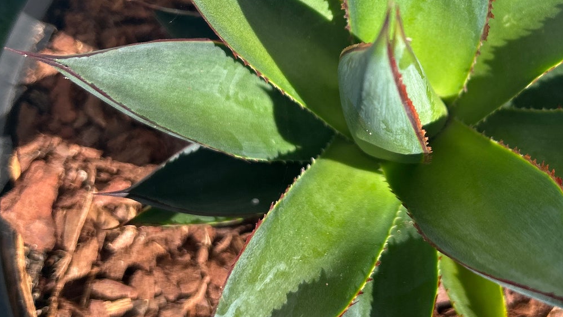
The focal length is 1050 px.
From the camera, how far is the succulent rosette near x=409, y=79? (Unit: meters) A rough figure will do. 0.33 meters.
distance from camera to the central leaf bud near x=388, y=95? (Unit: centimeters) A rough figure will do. 31 centimeters.
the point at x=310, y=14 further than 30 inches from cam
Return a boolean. False
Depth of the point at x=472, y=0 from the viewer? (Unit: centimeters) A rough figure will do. 35 centimeters.
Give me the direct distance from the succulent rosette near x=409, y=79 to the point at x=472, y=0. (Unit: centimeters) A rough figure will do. 4 centimeters.
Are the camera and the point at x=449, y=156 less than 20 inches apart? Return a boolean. True
